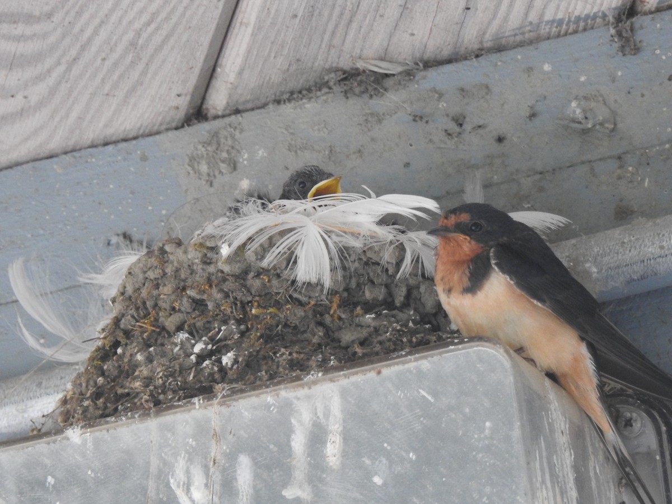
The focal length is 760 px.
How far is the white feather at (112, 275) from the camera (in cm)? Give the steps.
Edges: (142, 251), (105, 299)
Actual size ~ 22.5 cm
Apparent size = sqrt((142 - 105)**2 + (299 - 251)**2) = 61 px
Distance = focal length * actual size / apparent size = 760 * 22.5 / 61 = 280.3 cm
